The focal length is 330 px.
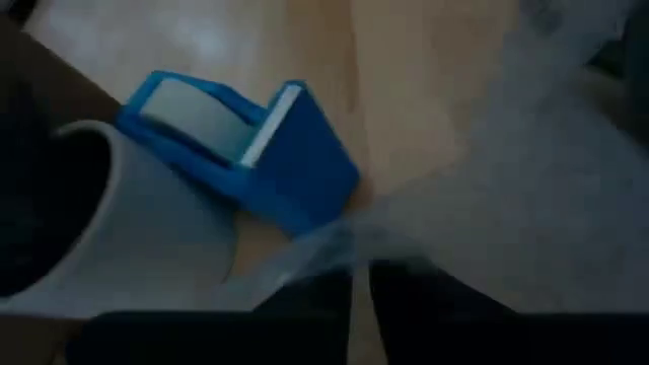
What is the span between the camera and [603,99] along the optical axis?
0.135 m

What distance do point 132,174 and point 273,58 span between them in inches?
5.58

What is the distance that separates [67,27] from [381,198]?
1.521ft

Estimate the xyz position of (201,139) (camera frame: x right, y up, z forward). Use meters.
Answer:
(-0.054, 0.020, 0.141)

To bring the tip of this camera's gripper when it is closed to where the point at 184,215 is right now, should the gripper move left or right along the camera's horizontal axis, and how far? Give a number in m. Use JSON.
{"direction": "left", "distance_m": 0.072}

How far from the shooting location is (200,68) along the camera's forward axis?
0.843 ft

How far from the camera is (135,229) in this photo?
0.396 ft

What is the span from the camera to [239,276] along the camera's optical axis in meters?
0.165

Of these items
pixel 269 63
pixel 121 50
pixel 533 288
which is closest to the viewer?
pixel 533 288

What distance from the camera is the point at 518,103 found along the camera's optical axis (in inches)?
6.01

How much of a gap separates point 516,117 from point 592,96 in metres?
0.029

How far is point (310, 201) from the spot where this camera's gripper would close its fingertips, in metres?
0.033

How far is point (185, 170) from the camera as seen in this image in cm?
14.8

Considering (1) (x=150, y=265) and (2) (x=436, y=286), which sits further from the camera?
(1) (x=150, y=265)

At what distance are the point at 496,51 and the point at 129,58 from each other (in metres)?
0.311

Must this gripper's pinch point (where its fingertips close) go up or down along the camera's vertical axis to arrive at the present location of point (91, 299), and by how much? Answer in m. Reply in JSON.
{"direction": "down", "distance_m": 0.023}

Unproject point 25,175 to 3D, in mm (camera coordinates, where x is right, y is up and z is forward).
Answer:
(-105, 3, 113)

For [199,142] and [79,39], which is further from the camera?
[79,39]

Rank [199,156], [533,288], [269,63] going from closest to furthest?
[533,288]
[199,156]
[269,63]

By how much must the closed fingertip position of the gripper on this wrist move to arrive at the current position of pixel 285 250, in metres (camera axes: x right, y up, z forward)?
(-0.031, -0.013, 0.052)

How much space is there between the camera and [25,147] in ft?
0.378

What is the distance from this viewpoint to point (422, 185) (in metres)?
0.152

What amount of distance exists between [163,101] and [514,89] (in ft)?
0.539

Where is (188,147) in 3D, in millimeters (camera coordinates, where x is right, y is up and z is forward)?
(-61, 17, 144)

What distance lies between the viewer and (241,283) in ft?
0.534

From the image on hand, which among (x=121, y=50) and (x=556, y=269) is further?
(x=121, y=50)

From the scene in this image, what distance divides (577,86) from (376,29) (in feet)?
0.374
